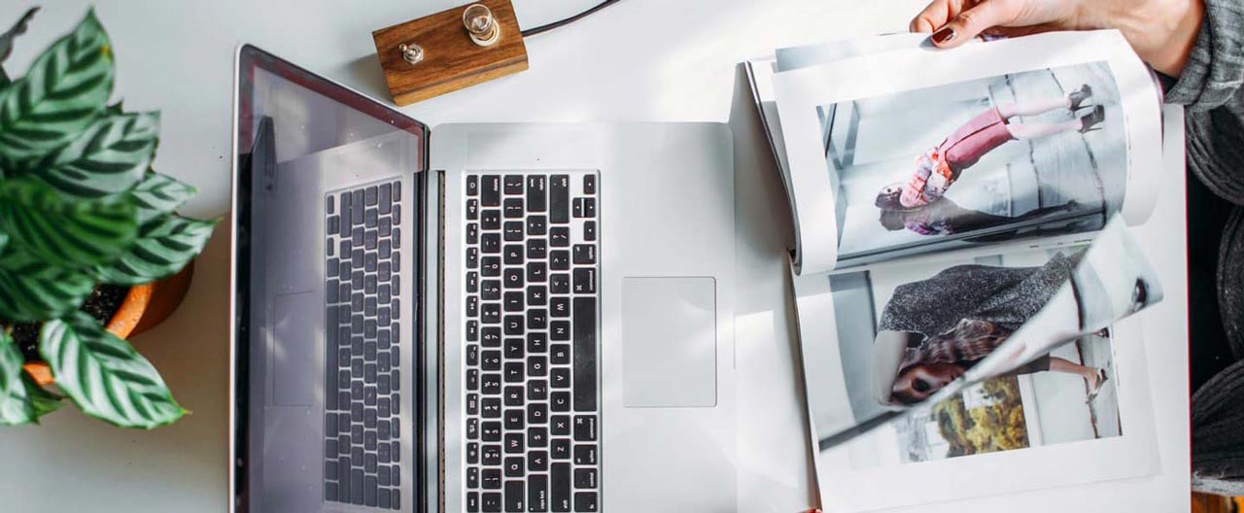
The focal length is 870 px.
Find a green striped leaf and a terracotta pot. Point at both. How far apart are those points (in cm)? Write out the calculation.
Green striped leaf: pixel (106, 374), depth ≈ 54.1 cm
Terracotta pot: pixel (136, 313), depth ≈ 72.6 cm
Gap across the image ≈ 8.9 cm
Depth gap = 72.6 - 54.1 = 18.5 cm
Straight-line distance = √(gap across the image² + depth gap²) = √(8.9² + 18.5²) = 20.5 cm
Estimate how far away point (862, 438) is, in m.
0.872
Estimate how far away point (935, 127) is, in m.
0.838
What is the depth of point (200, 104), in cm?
86.8
